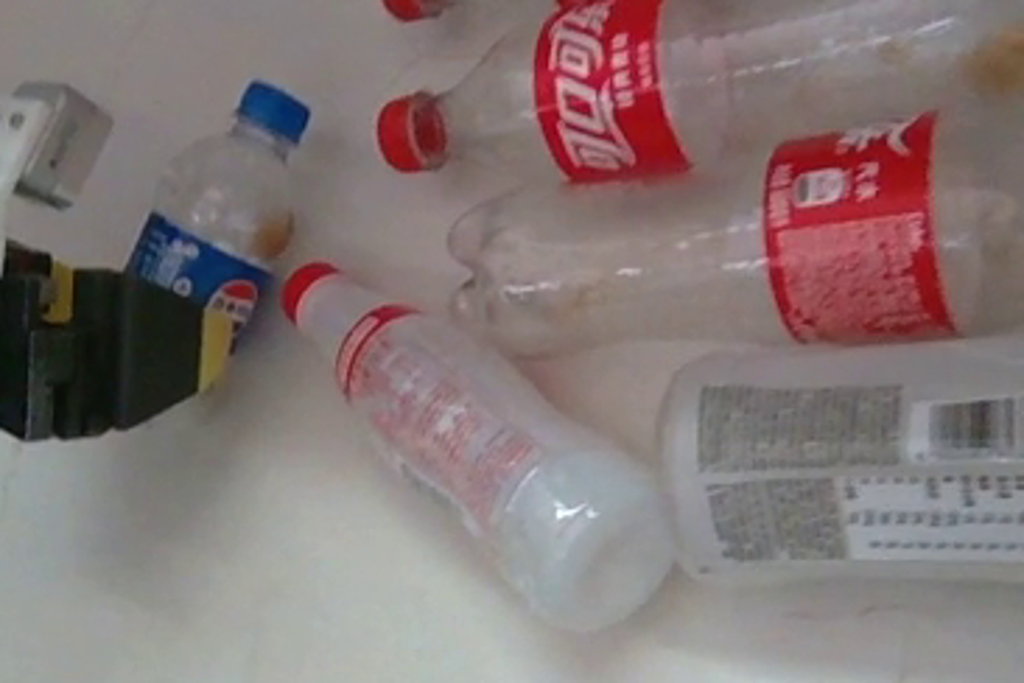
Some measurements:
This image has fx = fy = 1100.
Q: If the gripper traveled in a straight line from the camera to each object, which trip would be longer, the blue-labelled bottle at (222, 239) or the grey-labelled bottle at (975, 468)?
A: the blue-labelled bottle
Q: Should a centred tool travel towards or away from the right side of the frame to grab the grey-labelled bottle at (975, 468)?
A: towards
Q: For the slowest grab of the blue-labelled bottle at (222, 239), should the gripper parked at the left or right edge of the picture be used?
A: right
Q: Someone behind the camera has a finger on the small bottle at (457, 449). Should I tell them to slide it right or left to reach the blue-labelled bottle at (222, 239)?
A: left
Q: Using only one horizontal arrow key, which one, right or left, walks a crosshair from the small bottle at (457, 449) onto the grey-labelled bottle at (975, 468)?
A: right
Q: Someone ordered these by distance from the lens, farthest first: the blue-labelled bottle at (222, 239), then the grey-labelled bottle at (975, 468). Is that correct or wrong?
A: correct
